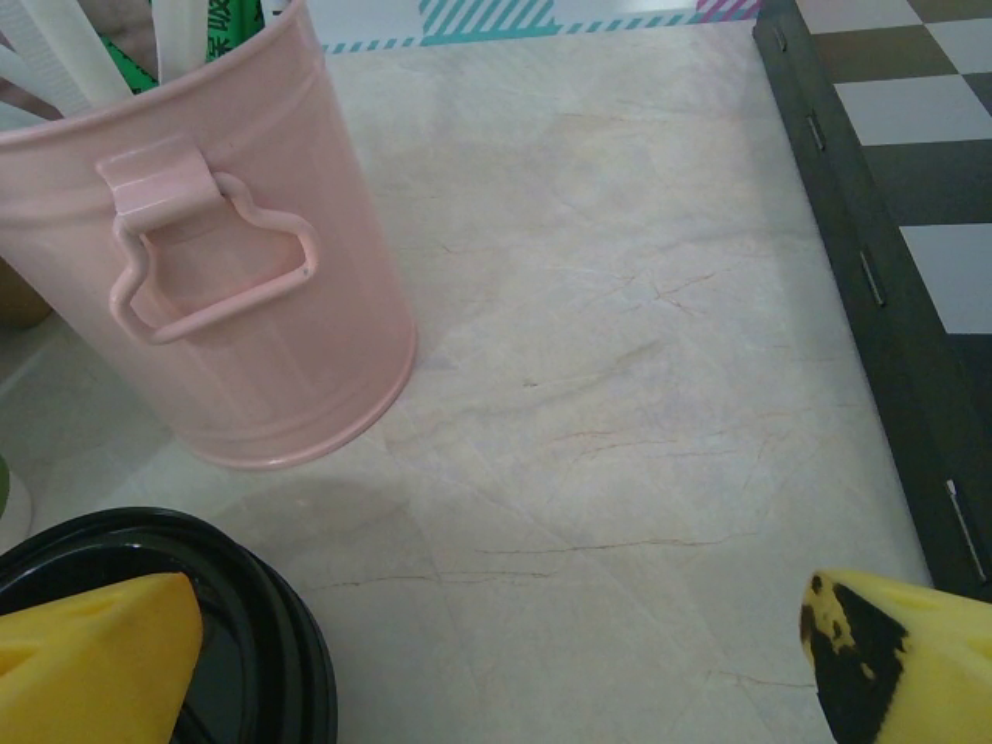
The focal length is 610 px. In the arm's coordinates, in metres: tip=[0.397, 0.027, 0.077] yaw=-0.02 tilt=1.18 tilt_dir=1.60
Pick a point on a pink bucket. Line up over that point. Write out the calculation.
Pink bucket: at (191, 220)
Where the gripper would land: (529, 705)
Gap right in the picture ≈ -0.060 m
Gap up in the picture ≈ 0.071 m
Picture right, in the arm's axes = (cos(yaw), sin(yaw)) = (cos(-0.02), sin(-0.02)) = (1.000, -0.020)
Picture up, in the arm's axes = (-sin(yaw), cos(yaw)) = (0.020, 1.000)
Move = gap right × picture right + gap up × picture up = -0.060 × (1.000, -0.020) + 0.071 × (0.020, 1.000) = (-0.059, 0.072) m
New position = tip + move = (0.397, 0.027) + (-0.059, 0.072) = (0.338, 0.099) m
Distance to move = √((-0.059)² + 0.072²) = 0.093 m
Lined up before the move (within 0.02 m)? 0.093 ≥ 0.02, so no
